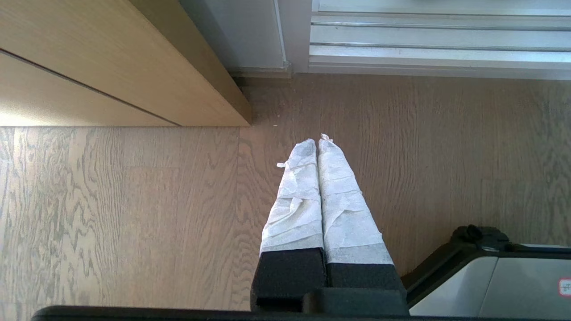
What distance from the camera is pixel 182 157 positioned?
2.100 feet

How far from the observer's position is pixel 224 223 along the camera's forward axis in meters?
0.632

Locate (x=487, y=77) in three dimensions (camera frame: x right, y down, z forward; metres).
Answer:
(0.436, -0.187, 0.624)

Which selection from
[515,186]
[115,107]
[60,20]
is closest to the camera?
[60,20]

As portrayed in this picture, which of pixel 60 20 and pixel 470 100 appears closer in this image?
pixel 60 20

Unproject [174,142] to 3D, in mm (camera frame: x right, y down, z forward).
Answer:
(-247, -49, 641)

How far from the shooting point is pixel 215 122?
0.583 meters

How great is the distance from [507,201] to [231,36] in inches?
25.36

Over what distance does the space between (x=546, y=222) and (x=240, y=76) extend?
714 mm

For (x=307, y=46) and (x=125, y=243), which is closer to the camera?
(x=307, y=46)

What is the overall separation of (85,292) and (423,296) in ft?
2.316

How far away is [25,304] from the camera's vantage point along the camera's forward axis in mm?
645

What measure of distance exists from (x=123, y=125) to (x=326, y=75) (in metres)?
0.449

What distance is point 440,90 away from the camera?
2.062ft

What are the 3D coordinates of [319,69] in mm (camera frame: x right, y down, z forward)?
(71, -204, 622)

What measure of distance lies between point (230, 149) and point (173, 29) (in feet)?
1.314

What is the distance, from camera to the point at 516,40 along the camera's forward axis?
21.99 inches

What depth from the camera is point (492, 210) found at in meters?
0.614

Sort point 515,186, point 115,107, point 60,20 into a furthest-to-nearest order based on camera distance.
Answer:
point 515,186 → point 115,107 → point 60,20

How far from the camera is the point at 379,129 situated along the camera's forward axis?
63.0cm

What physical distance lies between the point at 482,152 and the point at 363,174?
26.0cm

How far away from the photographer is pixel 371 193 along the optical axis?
0.626 metres
